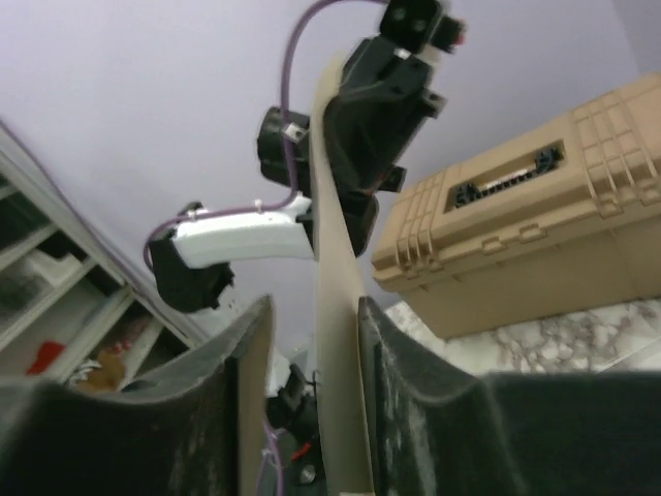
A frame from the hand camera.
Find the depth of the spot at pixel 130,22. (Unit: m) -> 0.711 m.
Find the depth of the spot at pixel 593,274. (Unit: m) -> 0.524 m.
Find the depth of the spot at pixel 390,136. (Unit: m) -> 0.288 m.
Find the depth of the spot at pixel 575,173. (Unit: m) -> 0.464 m.
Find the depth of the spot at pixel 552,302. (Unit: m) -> 0.579 m.
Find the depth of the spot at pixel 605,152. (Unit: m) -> 0.457 m.
